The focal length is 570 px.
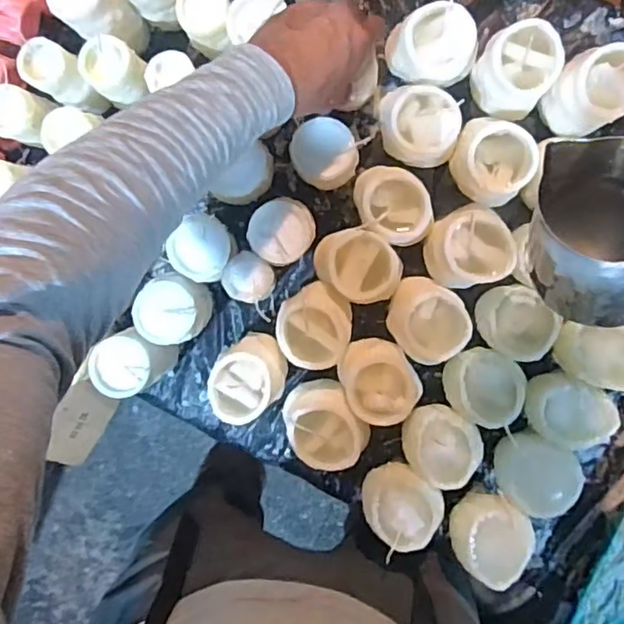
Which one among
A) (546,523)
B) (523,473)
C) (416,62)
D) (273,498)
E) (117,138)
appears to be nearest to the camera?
(117,138)

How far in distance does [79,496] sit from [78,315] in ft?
4.121

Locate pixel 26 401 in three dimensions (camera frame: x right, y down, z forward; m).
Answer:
(-0.123, 0.037, 0.249)

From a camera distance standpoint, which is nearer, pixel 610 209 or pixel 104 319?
pixel 104 319

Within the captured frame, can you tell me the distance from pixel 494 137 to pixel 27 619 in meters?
1.501

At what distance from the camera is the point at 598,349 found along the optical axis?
0.562m

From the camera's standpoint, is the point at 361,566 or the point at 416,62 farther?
the point at 361,566

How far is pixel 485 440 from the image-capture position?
56.8 cm

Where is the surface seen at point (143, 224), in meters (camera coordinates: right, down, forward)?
(-0.100, -0.052, 0.330)

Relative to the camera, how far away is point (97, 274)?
0.306 metres

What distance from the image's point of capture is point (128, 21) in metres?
0.544

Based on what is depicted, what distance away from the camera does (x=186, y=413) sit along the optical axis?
0.653 m

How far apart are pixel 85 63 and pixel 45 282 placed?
334mm

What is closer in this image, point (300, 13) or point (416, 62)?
point (300, 13)

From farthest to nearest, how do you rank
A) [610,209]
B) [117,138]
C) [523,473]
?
1. [523,473]
2. [610,209]
3. [117,138]

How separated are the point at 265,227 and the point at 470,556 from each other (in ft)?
1.191

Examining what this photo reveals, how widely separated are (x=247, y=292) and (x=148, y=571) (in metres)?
0.310

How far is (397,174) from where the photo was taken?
530 mm

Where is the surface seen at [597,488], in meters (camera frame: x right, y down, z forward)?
(0.295, 0.178, 0.635)

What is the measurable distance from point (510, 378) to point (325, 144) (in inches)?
11.21

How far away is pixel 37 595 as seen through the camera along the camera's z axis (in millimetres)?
1402

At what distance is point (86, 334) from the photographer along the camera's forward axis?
333 millimetres

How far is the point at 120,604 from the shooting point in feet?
1.913
